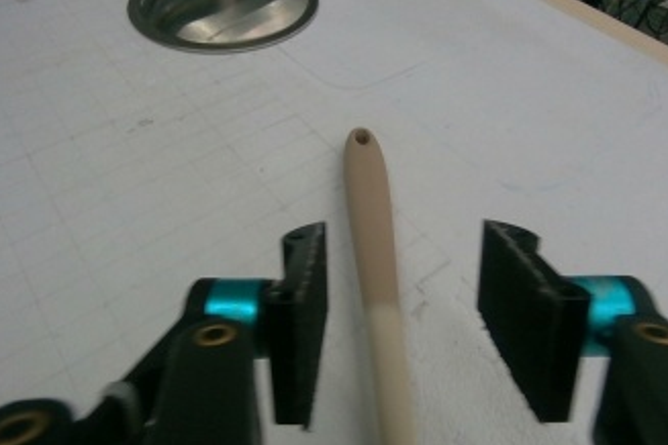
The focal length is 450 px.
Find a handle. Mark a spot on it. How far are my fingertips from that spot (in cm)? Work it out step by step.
Where the fingertips would meet: at (394, 267), depth ≈ 11.2 cm
Handle: at (376, 233), depth ≈ 21.8 cm
Forward = object depth - fingertip depth = 21.8 - 11.2 = 10.6 cm
Right of the fingertips ≈ 0.0 cm
Down from the fingertips ≈ -1.1 cm
Distance = √(forward² + right² + down²) = √(10.6² + 0.0² + (-1.1)²) = 10.7 cm
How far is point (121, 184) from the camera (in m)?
0.240
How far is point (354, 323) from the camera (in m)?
0.201
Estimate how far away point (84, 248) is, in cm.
21.6
